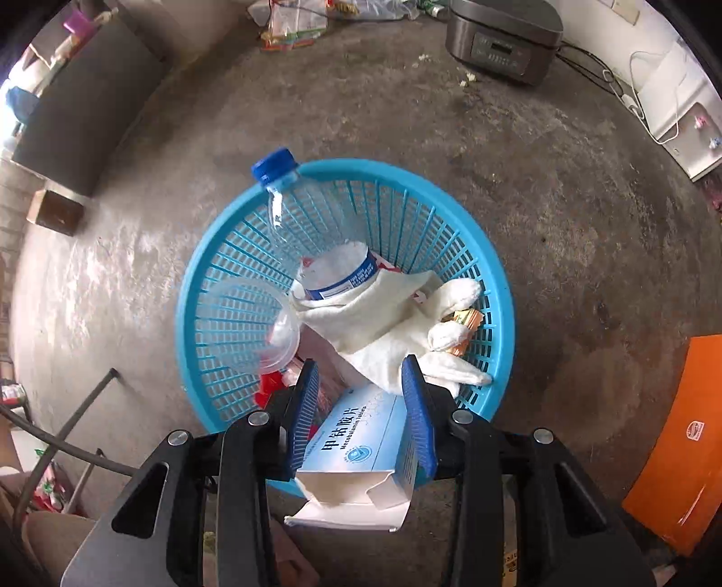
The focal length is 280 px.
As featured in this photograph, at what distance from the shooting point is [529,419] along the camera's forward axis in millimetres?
342

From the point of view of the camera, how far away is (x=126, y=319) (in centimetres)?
47.4

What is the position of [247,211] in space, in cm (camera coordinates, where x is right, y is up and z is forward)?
(-8.8, 6.8, 20.1)

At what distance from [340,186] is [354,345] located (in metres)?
0.126

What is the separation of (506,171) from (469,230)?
32.8 cm

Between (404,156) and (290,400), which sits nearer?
(290,400)

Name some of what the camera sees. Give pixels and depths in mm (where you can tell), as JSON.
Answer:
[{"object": "blue basket", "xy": [217, 253], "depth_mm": 210}, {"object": "blue-and-white medicine box", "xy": [361, 456]}]

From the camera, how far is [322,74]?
46.5cm

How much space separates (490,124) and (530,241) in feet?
0.774

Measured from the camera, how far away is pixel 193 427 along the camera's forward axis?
423 mm

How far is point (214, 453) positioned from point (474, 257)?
0.597ft

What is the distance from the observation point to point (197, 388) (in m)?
0.192

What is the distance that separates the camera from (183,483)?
49mm

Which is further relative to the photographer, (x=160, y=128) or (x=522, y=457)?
(x=160, y=128)

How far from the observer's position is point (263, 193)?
19.8 cm

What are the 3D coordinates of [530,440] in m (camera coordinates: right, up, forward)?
(0.053, -0.043, 0.065)

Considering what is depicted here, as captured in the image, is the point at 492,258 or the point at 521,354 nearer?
the point at 492,258

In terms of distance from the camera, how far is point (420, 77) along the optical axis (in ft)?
1.414
